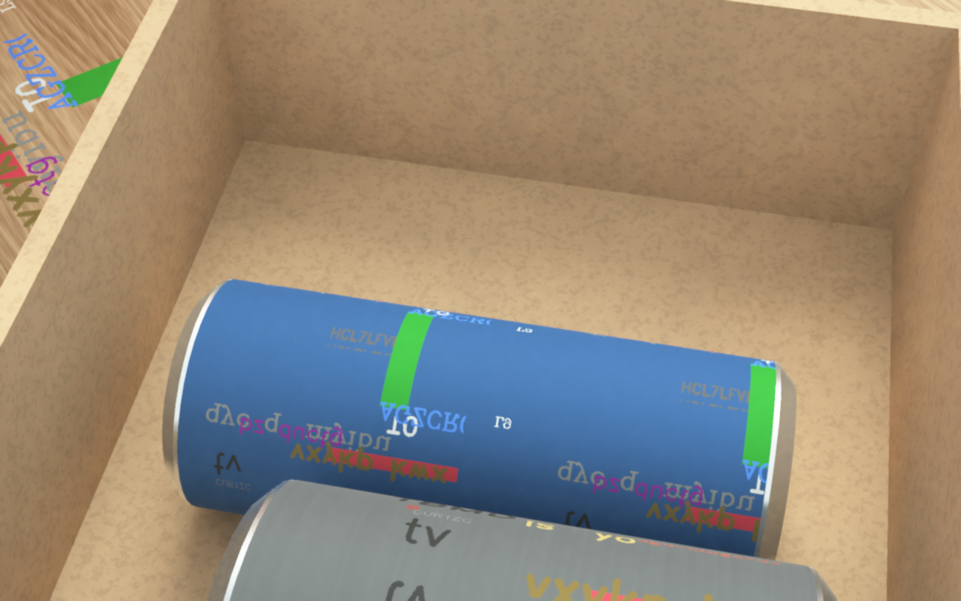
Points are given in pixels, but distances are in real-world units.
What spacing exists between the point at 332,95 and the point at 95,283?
4.09 inches

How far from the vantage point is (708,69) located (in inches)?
14.63

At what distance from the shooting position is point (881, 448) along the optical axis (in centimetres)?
35.6

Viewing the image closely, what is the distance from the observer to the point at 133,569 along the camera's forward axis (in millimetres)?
334

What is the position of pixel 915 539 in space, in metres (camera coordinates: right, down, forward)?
(0.093, 0.051, 0.308)

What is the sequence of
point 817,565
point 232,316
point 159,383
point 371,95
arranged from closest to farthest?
point 232,316, point 817,565, point 159,383, point 371,95

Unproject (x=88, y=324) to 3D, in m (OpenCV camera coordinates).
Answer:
(-0.089, 0.005, 0.328)

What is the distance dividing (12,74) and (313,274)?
131 millimetres

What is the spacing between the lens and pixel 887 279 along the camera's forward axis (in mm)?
391

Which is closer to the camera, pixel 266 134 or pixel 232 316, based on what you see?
pixel 232 316

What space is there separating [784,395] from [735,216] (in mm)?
112

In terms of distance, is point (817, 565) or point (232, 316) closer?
point (232, 316)

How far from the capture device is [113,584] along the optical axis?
1.089ft

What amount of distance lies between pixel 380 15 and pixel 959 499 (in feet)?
0.637

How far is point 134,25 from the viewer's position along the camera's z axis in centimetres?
46.3

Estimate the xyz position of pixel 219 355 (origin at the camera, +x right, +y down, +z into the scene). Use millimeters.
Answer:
(-56, 12, 309)

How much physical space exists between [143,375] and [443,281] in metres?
0.083

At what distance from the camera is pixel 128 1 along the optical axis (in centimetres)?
47.1

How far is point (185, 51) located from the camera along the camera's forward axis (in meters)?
0.364

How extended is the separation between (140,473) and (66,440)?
0.098 ft

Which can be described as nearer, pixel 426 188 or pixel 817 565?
pixel 817 565

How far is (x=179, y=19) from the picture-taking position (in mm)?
356

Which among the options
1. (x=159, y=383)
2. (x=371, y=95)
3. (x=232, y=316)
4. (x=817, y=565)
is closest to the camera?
(x=232, y=316)
